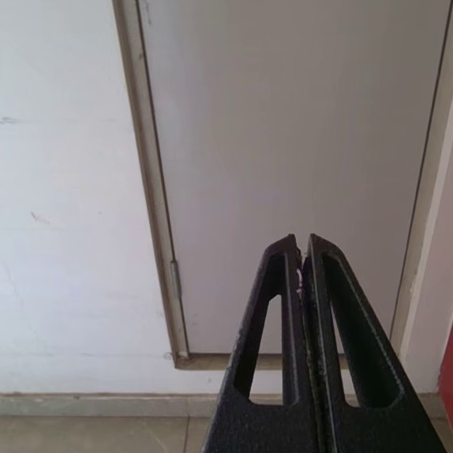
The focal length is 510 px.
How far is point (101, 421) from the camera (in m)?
1.430
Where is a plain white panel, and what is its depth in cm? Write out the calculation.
Pixel: (295, 142)
Edge pixels: (162, 168), (421, 168)
Apparent size = 421 − 162 = 259 px
True size ≈ 51.2 cm
Distance = focal length × true size / apparent size = 510 × 51.2 / 259 = 100.8 cm
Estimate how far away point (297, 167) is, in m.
1.017
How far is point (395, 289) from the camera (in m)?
1.199
